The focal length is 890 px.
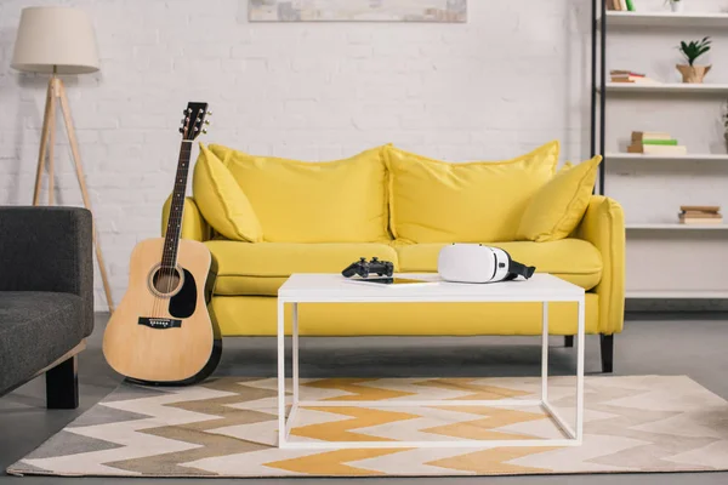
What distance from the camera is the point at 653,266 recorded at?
5.16m

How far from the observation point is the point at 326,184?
3.89 metres

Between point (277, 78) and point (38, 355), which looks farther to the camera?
point (277, 78)

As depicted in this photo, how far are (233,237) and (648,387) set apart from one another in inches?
64.6

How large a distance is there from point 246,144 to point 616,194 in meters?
2.15

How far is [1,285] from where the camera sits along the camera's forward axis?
2633 millimetres

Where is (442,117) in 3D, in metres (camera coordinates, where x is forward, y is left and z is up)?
(5.04, -0.44, 0.71)

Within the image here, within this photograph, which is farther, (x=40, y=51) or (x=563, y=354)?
(x=40, y=51)

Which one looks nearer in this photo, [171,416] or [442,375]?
[171,416]

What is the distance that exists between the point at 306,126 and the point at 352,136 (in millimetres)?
267

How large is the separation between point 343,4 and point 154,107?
1214 millimetres

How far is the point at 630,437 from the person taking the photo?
94.2 inches

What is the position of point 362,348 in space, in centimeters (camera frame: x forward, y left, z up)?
(395, 1, -47)

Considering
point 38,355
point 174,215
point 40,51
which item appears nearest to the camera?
point 38,355

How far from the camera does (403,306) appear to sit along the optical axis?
319 centimetres

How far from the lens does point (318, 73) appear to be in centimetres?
502

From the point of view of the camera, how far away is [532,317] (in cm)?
321

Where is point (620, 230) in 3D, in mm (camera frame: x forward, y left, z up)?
(3295, -954, 43)

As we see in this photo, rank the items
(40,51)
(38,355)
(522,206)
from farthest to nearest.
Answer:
1. (40,51)
2. (522,206)
3. (38,355)

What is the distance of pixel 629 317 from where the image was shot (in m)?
4.92

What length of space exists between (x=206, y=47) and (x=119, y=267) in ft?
4.39

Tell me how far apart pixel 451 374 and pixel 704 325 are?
6.36ft

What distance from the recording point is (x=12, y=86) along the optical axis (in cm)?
501
